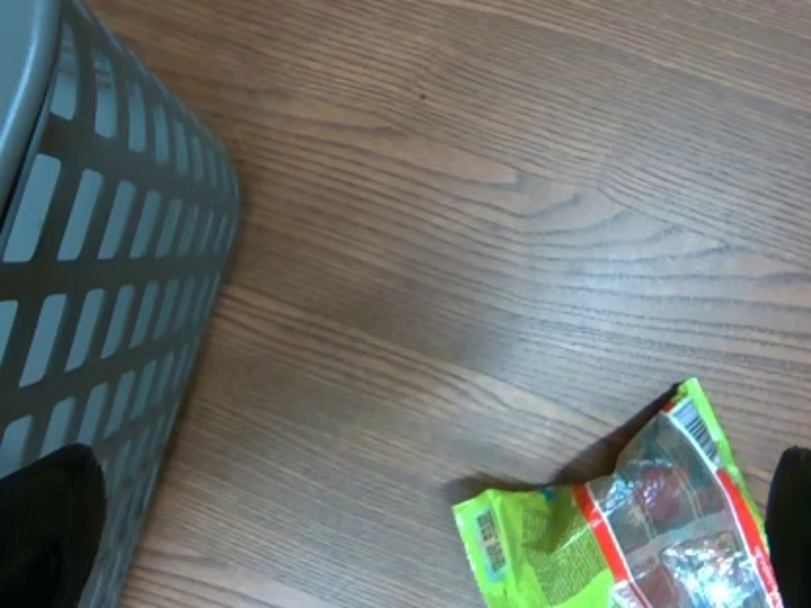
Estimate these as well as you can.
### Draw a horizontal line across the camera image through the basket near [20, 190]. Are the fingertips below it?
Yes.

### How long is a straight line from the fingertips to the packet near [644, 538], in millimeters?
293 millimeters.

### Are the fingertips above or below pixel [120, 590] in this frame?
Above.

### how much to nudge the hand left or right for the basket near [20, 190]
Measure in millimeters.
Left: 71 millimeters.

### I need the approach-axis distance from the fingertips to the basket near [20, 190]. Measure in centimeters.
3.4 centimeters.

